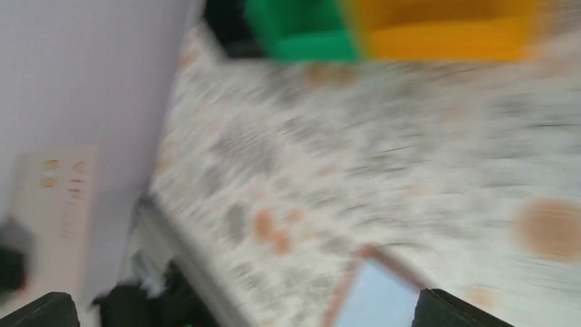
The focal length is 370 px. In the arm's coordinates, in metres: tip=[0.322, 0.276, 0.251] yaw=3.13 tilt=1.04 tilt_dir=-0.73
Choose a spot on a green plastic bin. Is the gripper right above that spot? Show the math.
Green plastic bin: pixel (293, 19)
Where the gripper would land: (543, 265)
Offset right in the image ≈ -0.174 m
Offset up in the image ≈ 0.249 m
Image right, in the arm's axes = (cos(yaw), sin(yaw)) = (cos(3.13), sin(3.13)) = (-1.000, 0.012)
Image up, in the arm's axes = (-sin(yaw), cos(yaw)) = (-0.012, -1.000)
Move = offset right × image right + offset up × image up = -0.174 × (-1.000, 0.012) + 0.249 × (-0.012, -1.000) = (0.171, -0.251) m
Target = tip + move = (0.322, 0.276) + (0.171, -0.251) = (0.493, 0.025) m
Length of the move = √(0.171² + (-0.251)²) = 0.304 m
Lined up (within 0.02 m)? 0.304 ≥ 0.02, so no
